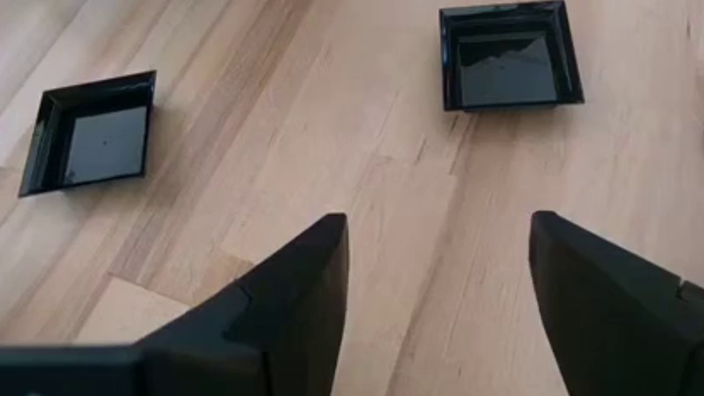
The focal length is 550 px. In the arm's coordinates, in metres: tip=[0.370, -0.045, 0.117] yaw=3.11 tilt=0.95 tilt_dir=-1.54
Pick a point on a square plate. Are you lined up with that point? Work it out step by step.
Square plate: pixel (89, 143)
Going straight down, the gripper lands at: (449, 374)
Offset right in the image: about -0.179 m
Offset up in the image: about 0.113 m
Image right, in the arm's axes = (cos(yaw), sin(yaw)) = (cos(3.11), sin(3.11)) = (-1.000, 0.032)
Image up, in the arm's axes = (-sin(yaw), cos(yaw)) = (-0.032, -1.000)
Move = offset right * image right + offset up * image up = -0.179 * (-1.000, 0.032) + 0.113 * (-0.032, -1.000) = (0.175, -0.119) m
Goal = tip + move = (0.370, -0.045) + (0.175, -0.119) = (0.545, -0.164) m
Length of the move = sqrt(0.175^2 + (-0.119)^2) = 0.212 m
Lined up (within 0.02 m)? 0.212 >= 0.02, so no
